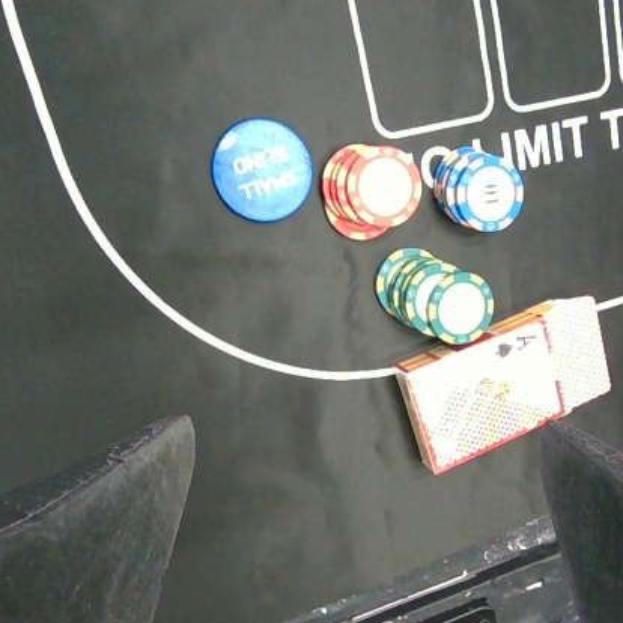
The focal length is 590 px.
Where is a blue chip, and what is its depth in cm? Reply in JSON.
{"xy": [261, 167], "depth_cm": 28.9}
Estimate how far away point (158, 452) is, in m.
0.127
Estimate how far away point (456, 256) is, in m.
0.337
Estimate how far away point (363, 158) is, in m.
0.293
